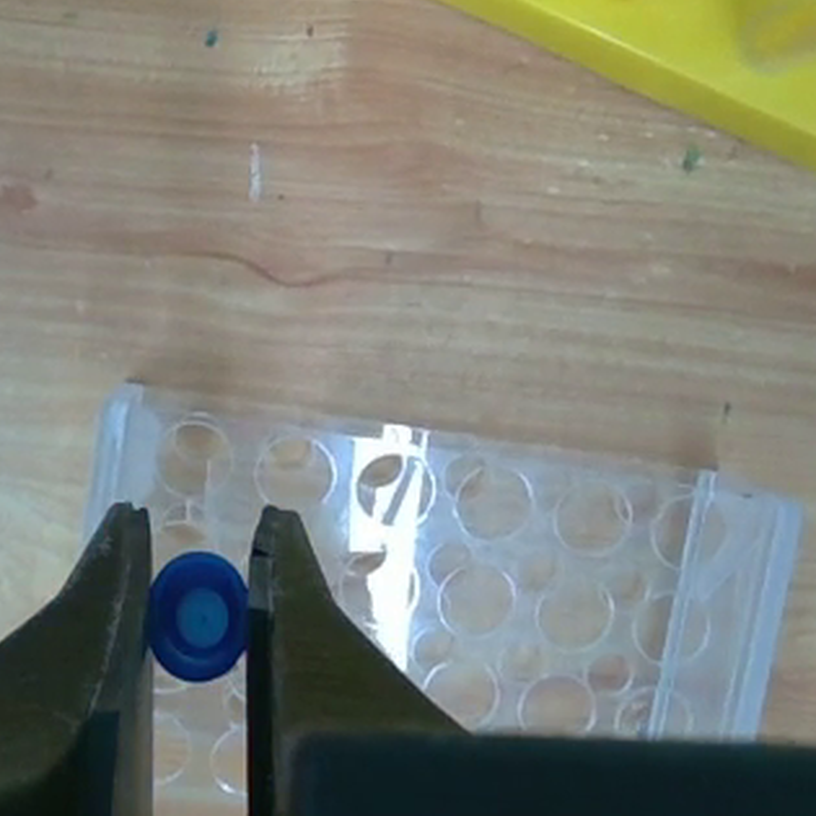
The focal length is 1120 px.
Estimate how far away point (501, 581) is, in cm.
24.2
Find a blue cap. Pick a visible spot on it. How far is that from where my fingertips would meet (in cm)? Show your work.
Where the fingertips would meet: pixel (214, 539), depth ≈ 14.9 cm
Blue cap: pixel (198, 594), depth ≈ 12.2 cm
Forward = object depth − fingertip depth = 12.2 − 14.9 = -2.7 cm
Right of the fingertips ≈ -0.1 cm
Down from the fingertips ≈ 0.3 cm
Distance = √(forward² + right² + down²) = √((-2.7)² + (-0.1)² + 0.3²) = 2.7 cm
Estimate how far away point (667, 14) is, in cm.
21.7
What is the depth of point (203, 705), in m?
0.246
